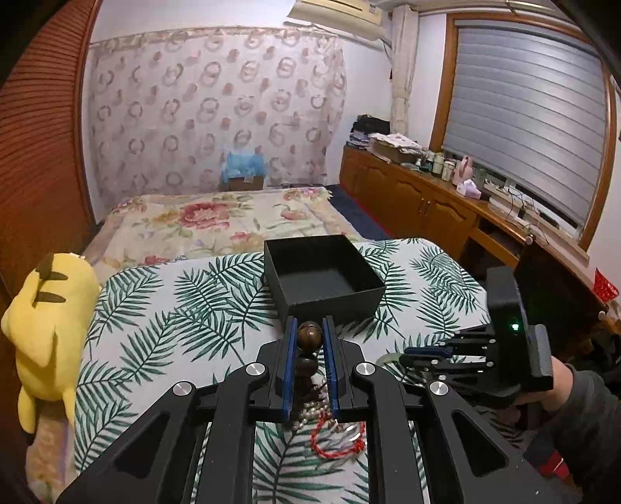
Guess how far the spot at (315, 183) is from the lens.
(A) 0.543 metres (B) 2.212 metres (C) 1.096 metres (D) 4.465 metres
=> B
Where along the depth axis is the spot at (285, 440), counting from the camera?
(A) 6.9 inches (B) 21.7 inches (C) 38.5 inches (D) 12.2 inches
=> A
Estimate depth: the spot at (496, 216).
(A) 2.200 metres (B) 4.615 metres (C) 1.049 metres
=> C
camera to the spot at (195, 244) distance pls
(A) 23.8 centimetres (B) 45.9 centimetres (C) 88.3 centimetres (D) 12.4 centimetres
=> C
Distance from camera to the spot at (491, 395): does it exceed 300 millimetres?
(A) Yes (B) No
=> B
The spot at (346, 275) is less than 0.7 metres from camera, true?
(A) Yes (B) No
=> A
